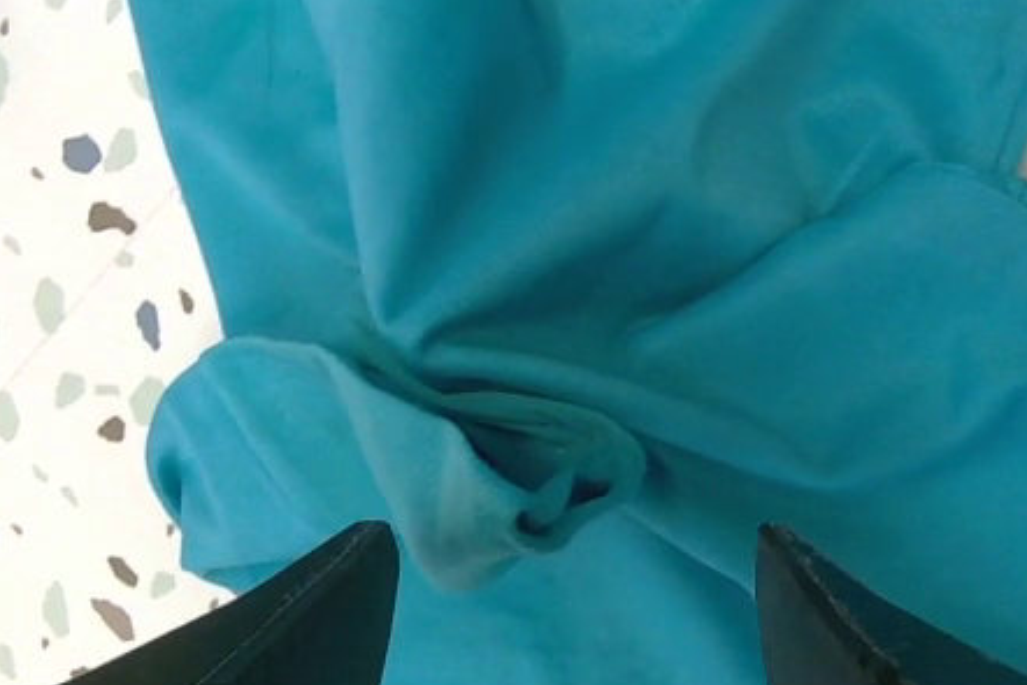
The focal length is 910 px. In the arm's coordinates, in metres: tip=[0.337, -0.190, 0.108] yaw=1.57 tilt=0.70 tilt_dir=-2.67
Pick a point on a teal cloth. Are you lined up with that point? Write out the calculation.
Teal cloth: pixel (626, 240)
Where the gripper would land, going straight down: (688, 438)
Gap right in the picture ≈ -0.015 m
Gap up in the picture ≈ 0.045 m
Picture right, in the arm's axes = (cos(yaw), sin(yaw)) = (cos(1.57), sin(1.57)) = (0.001, 1.000)
Picture up, in the arm's axes = (-sin(yaw), cos(yaw)) = (-1.000, 0.001)
Move = gap right × picture right + gap up × picture up = -0.015 × (0.001, 1.000) + 0.045 × (-1.000, 0.001) = (-0.045, -0.015) m
Target = tip + move = (0.337, -0.190) + (-0.045, -0.015) = (0.292, -0.205) m
Length of the move = √((-0.045)² + (-0.015)²) = 0.047 m
Lined up (within 0.02 m)? 0.047 ≥ 0.02, so no
